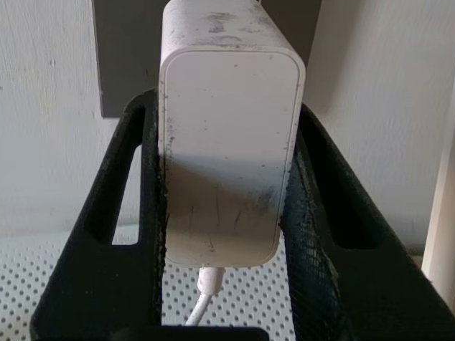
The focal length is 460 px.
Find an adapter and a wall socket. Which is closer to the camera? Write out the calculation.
Adapter: at (229, 98), depth ≈ 9.5 cm
Wall socket: at (134, 5), depth ≈ 18.0 cm
Comparison: 9.5 < 18.0
Closer to the camera: adapter
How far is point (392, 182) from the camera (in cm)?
24.9
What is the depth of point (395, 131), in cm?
23.1
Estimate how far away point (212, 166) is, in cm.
10.3
